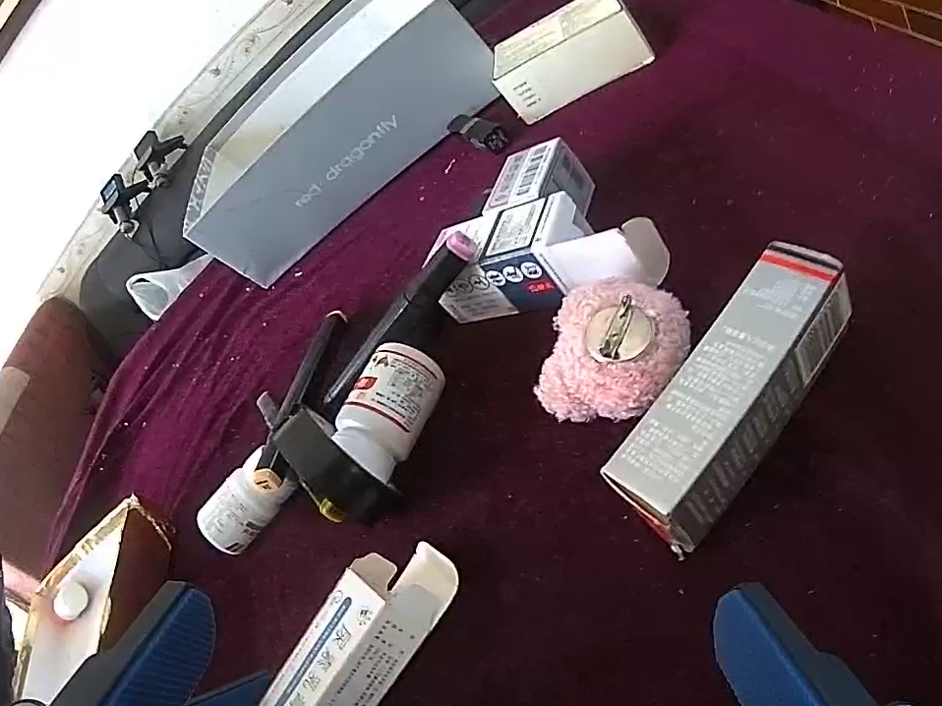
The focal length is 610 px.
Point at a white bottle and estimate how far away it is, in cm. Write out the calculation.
Pixel: (382, 418)
Endpoints: (356, 461), (422, 352)
Size in pixels = √((422 − 356)² + (461 − 352)²) = 127 px
Real size ≈ 5.7 cm
Distance from the camera = focal length × real size / size in pixels = 610 × 5.7 / 127 = 27.4 cm
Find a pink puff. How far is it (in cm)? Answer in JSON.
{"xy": [579, 387], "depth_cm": 20.1}
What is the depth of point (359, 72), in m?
0.384
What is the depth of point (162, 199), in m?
1.484
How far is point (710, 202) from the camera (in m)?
0.234
